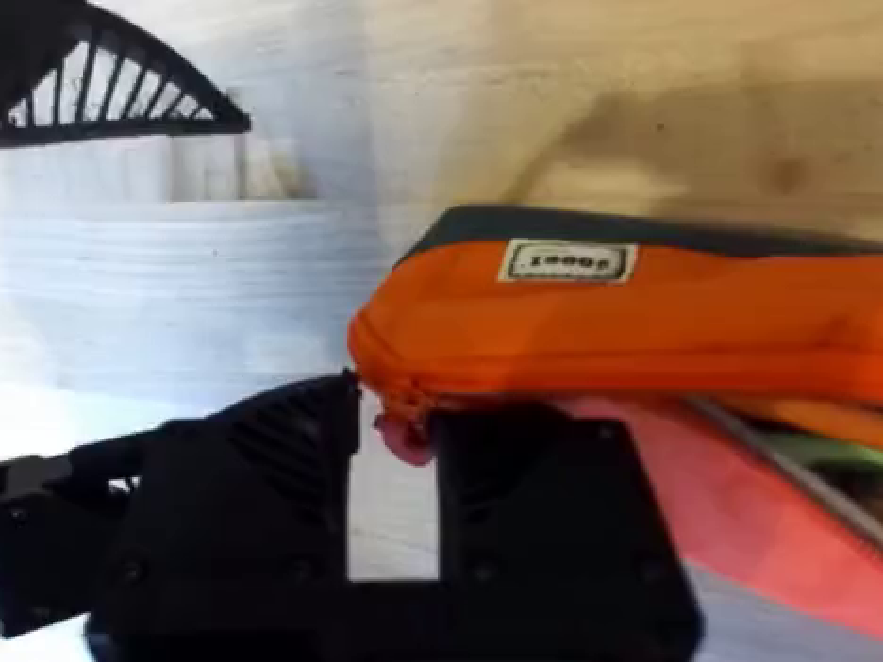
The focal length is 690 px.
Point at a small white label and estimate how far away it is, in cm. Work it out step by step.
Location: (538, 261)
Endpoints: (505, 259), (635, 262)
Apparent span = √((635 - 505)² + (262 - 259)²) = 130 px
True span ≈ 3.8 cm
Distance from the camera = focal length × true span / apparent span = 690 × 3.8 / 130 = 20.2 cm
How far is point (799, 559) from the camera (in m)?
0.20
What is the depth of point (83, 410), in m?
0.34
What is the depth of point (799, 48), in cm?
20.9
